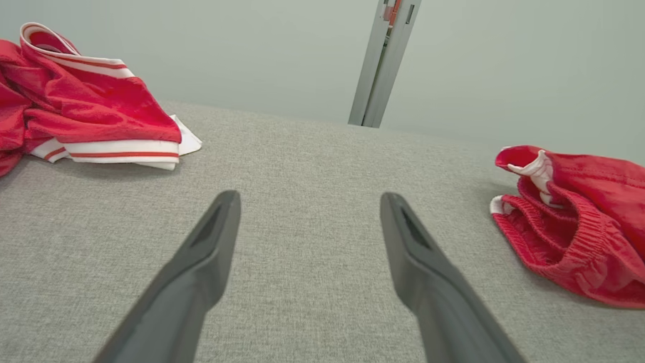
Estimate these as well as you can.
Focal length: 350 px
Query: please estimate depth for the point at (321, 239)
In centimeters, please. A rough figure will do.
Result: 26 cm
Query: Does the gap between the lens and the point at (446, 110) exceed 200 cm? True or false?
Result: false
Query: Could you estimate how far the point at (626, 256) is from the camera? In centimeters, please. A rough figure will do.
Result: 25 cm
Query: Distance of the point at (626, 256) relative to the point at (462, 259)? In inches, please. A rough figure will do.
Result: 4 in
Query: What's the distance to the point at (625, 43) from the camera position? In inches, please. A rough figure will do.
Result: 30 in
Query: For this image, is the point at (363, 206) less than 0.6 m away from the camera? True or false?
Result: true
